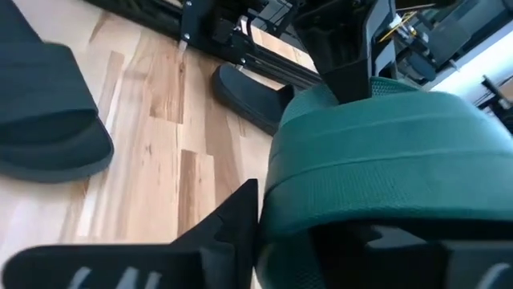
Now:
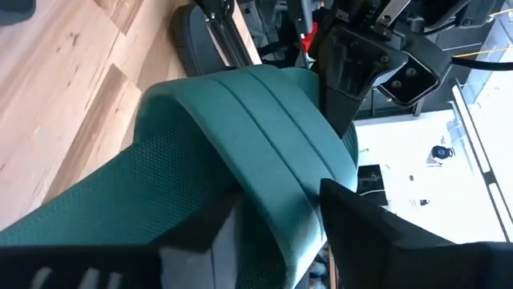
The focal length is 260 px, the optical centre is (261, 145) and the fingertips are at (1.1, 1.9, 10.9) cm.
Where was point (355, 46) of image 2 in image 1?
[320, 19]
